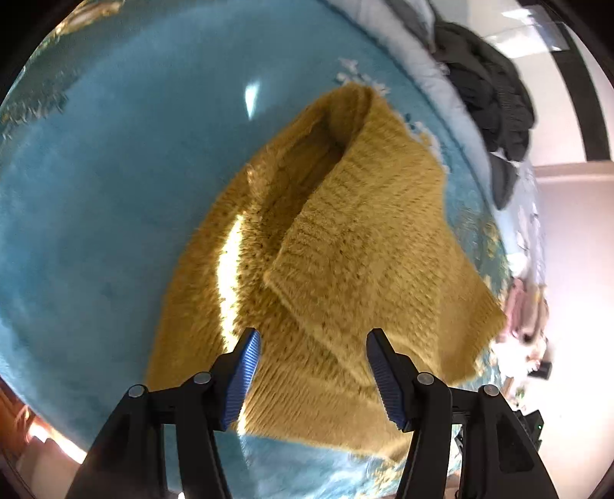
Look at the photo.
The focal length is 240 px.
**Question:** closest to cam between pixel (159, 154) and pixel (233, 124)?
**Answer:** pixel (159, 154)

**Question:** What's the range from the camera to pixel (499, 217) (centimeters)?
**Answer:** 45.5 centimetres

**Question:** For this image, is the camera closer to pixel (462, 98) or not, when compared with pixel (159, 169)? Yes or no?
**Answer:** no

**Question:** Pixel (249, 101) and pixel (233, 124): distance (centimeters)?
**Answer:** 3.7 centimetres

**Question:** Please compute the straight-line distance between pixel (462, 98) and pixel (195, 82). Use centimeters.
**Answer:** 44.6 centimetres

